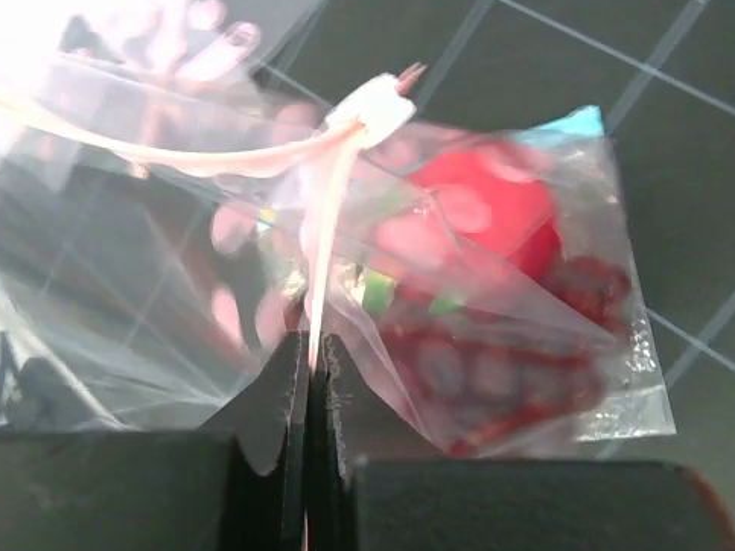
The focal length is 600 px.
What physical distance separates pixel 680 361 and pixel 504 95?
178 millimetres

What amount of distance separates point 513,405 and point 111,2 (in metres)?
0.43

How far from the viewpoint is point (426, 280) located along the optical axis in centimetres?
33.3

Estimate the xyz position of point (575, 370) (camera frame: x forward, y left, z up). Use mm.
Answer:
(330, -112, -51)

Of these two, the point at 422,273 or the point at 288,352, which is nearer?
the point at 288,352

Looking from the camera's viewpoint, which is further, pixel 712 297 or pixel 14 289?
pixel 14 289

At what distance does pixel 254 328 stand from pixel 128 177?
0.17 meters

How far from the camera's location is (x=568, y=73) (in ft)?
1.14

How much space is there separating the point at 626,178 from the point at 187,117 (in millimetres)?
302

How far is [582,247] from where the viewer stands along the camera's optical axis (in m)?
0.34

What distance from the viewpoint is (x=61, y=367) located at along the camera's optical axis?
487mm

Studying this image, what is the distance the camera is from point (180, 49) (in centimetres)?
44.1

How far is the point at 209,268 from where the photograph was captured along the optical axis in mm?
429

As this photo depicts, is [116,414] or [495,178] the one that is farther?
[116,414]

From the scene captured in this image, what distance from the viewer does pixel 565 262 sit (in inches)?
13.13

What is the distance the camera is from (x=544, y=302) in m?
0.33

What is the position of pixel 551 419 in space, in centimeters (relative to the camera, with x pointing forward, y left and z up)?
(33.1, -10.0, -7.8)
